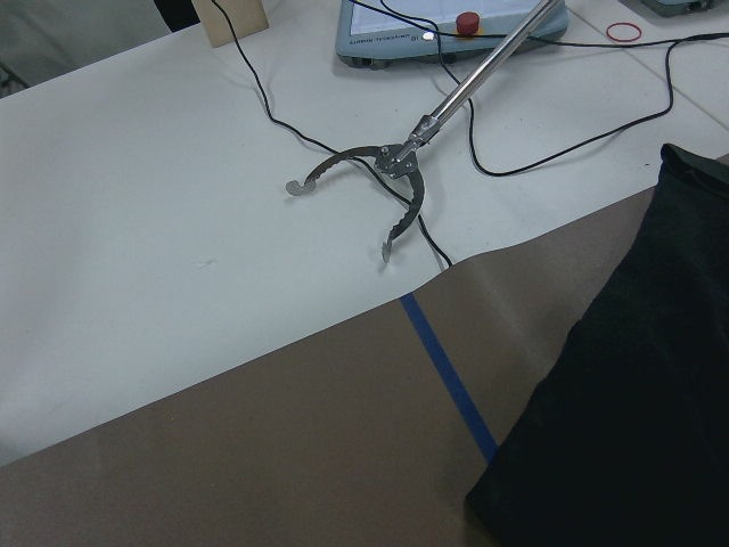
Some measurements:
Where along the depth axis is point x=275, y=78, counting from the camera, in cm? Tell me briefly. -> Approximately 73.8 cm.
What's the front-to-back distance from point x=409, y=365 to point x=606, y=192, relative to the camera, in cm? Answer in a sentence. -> Point x=606, y=192 sits 18.7 cm further back.
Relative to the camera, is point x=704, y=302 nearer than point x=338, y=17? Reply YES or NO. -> YES
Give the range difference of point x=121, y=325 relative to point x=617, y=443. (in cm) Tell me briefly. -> Just about 24.0 cm.
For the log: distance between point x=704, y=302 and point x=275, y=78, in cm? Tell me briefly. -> Best guess: 60.5 cm.
